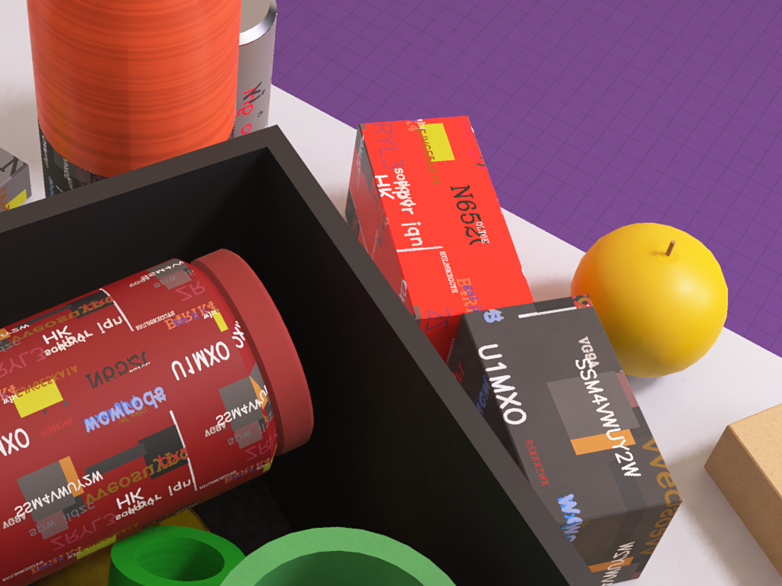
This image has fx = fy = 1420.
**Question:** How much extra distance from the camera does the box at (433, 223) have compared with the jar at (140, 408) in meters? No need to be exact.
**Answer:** 0.26 m

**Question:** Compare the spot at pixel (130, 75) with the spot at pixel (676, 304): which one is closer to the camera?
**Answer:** the spot at pixel (130, 75)

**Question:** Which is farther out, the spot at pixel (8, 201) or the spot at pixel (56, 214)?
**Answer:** the spot at pixel (8, 201)

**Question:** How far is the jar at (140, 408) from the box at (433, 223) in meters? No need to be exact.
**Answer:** 0.29 m

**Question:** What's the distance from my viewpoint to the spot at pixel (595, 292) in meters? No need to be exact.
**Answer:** 0.74 m

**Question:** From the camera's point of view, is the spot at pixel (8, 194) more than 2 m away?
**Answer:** no

